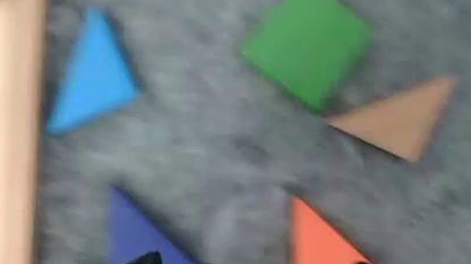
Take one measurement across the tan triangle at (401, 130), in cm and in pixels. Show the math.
Real size ≈ 2.7 cm
Opposite edges: (389, 97), (413, 160)
Size in the image = √((413 - 389)² + (160 - 97)²) = 67 px
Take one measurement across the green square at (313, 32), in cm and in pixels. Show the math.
Real size ≈ 3.7 cm
Opposite edges: (277, 83), (337, 0)
Size in the image = √((337 - 277)² + (83 - 0)²) = 102 px
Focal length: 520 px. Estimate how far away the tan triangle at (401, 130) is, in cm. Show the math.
Distance from the camera = focal length × real size / size in the image = 520 × 2.7 / 67 = 21.0 cm
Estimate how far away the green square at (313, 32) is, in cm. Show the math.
Distance from the camera = focal length × real size / size in the image = 520 × 3.7 / 102 = 18.9 cm
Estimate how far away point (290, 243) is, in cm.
20.9
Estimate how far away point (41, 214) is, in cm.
20.3
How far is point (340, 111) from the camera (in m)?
0.204
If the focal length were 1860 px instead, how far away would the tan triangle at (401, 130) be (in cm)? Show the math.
Distance from the camera = focal length × real size / size in the image = 1860 × 2.7 / 67 = 75.0 cm
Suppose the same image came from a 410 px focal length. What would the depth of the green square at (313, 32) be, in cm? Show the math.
Distance from the camera = focal length × real size / size in the image = 410 × 3.7 / 102 = 14.9 cm
